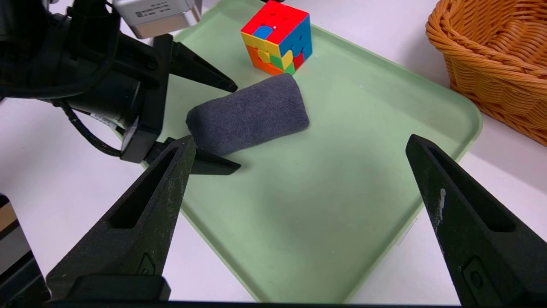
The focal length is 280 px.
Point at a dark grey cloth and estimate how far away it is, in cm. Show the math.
Position in the image: (244, 119)
Edge pixels: (237, 91), (255, 144)
Apparent size = sqrt((255 - 237)^2 + (144 - 91)^2) = 56 px
Actual size ≈ 5.6 cm
Depth = focal length * actual size / apparent size = 280 * 5.6 / 56 = 28.0 cm
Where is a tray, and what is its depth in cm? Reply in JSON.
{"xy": [302, 219], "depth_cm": 25.2}
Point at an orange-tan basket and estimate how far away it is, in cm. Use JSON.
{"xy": [487, 33], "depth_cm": 28.8}
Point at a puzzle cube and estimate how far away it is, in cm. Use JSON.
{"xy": [276, 33], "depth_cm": 29.1}
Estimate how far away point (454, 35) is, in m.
0.211
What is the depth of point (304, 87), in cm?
32.3
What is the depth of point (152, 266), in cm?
7.6
